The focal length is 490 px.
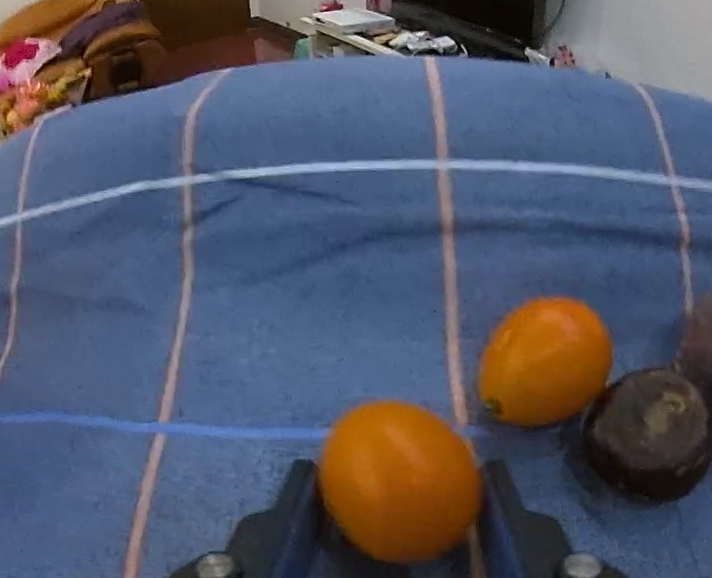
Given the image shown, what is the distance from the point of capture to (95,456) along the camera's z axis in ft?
0.42

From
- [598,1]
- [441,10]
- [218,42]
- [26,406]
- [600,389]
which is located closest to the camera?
[600,389]

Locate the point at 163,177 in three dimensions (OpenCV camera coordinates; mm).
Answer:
(-72, -43, 169)

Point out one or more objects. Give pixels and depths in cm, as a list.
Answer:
- orange (399, 481): 9.1 cm
- blue checked cloth (251, 286): 16.2 cm
- dark round fruit (648, 434): 10.4 cm

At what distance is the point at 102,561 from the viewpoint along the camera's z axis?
10.3 cm

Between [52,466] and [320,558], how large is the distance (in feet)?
0.30

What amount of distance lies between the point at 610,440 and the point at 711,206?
11.1cm

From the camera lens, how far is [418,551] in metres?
0.09

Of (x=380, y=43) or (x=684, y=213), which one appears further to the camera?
(x=380, y=43)

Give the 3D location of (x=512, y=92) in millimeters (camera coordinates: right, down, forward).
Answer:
(57, -76, 166)

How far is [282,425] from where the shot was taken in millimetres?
134

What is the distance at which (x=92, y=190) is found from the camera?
17.3 centimetres

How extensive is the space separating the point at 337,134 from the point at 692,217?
0.442 ft

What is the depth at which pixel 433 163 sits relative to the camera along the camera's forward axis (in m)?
0.16

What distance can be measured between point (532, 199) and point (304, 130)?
8.3 centimetres

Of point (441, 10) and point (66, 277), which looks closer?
point (66, 277)

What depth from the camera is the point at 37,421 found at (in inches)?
5.44

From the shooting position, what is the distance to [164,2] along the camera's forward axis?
3168 millimetres
